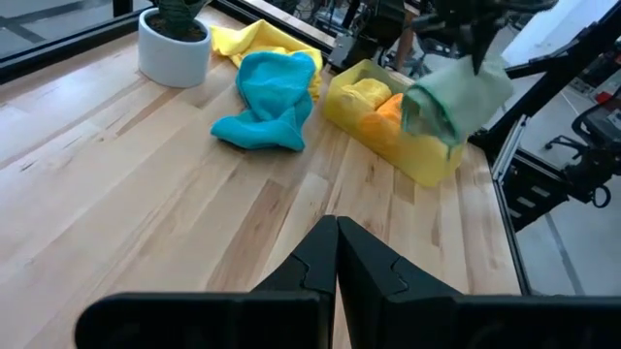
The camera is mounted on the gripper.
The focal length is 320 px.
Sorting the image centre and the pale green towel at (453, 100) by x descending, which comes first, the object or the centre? the object
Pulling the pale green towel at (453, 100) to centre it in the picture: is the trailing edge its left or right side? right
